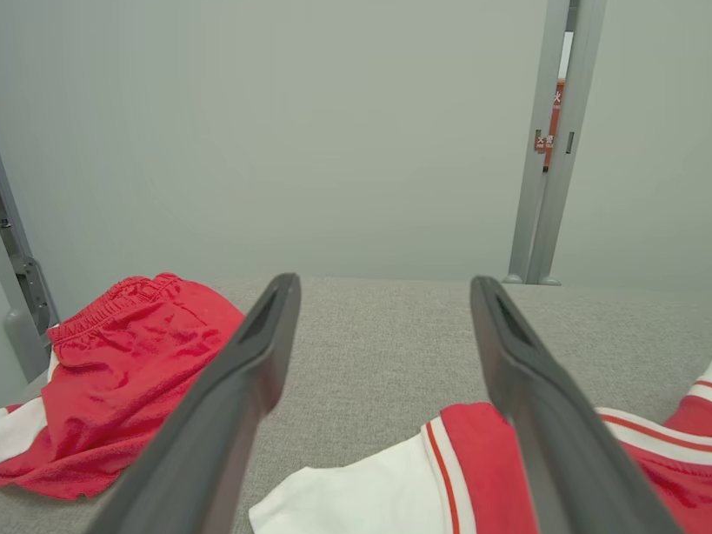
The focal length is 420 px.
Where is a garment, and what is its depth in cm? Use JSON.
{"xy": [56, 443], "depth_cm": 23.9}
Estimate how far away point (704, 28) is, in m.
0.583
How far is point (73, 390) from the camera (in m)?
0.265
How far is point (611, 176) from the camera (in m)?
0.683
